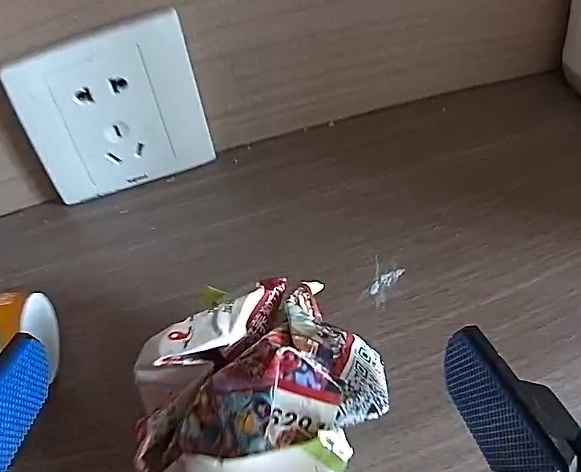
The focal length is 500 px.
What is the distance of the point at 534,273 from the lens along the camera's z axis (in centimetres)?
18.2

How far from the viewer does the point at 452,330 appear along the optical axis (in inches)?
6.76

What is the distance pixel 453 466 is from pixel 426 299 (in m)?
0.065

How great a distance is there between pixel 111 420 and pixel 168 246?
0.274 feet

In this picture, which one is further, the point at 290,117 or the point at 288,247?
the point at 290,117

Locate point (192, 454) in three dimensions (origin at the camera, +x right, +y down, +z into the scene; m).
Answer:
(-0.019, 0.046, 0.094)

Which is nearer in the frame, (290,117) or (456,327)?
(456,327)

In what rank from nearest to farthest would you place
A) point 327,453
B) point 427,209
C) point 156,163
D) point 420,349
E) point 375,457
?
point 327,453 < point 375,457 < point 420,349 < point 427,209 < point 156,163

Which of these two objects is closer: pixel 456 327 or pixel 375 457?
pixel 375 457

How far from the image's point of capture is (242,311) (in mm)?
120

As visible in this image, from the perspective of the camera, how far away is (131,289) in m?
0.201

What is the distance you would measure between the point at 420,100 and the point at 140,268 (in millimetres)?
175

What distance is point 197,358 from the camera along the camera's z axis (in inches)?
4.35

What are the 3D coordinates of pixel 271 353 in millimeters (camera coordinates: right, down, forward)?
(-4, 25, 103)

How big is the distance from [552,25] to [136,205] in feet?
0.854

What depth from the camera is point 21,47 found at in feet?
0.598

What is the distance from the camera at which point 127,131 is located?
21.9 cm

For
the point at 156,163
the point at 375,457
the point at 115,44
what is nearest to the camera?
the point at 375,457

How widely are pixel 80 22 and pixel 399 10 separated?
150 mm

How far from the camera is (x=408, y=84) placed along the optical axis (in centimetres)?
25.3

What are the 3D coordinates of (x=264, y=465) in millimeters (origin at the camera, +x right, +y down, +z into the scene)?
(-4, 47, 92)

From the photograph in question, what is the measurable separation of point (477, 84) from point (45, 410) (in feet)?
0.903

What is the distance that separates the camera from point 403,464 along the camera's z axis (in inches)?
5.58
